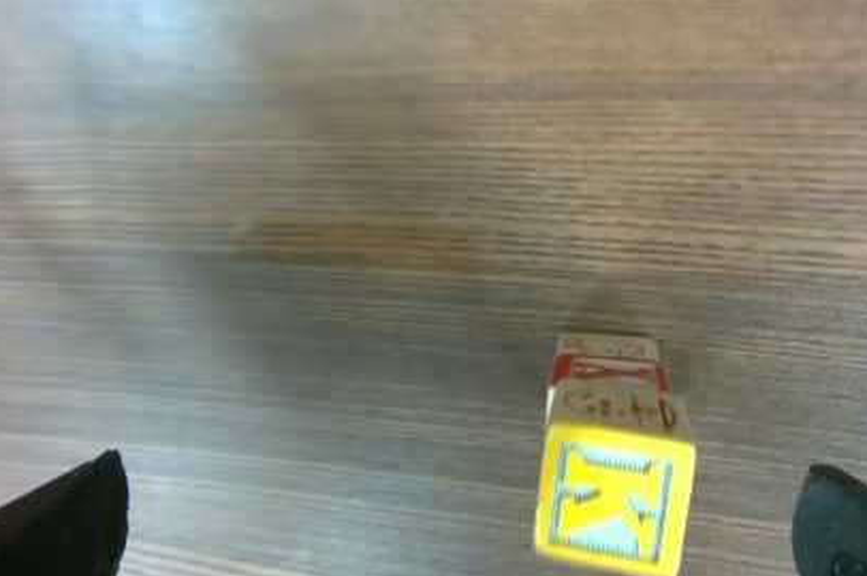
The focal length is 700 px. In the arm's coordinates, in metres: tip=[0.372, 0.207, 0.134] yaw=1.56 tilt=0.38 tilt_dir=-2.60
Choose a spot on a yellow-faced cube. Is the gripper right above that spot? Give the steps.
Yellow-faced cube: at (618, 476)
Where the gripper would land: (547, 305)
Error right in the picture ≈ 0.022 m
Error up in the picture ≈ -0.017 m
Picture right, in the arm's axes = (cos(yaw), sin(yaw)) = (cos(1.56), sin(1.56)) = (0.011, 1.000)
Picture up, in the arm's axes = (-sin(yaw), cos(yaw)) = (-1.000, 0.011)
Move = error right × picture right + error up × picture up = 0.022 × (0.011, 1.000) + (-0.017) × (-1.000, 0.011) = (0.017, 0.022) m
Goal = tip + move = (0.372, 0.207) + (0.017, 0.022) = (0.389, 0.229) m
Length of the move = √(0.017² + 0.022²) = 0.028 m
Lined up (within 0.02 m)? 0.028 ≥ 0.02, so no
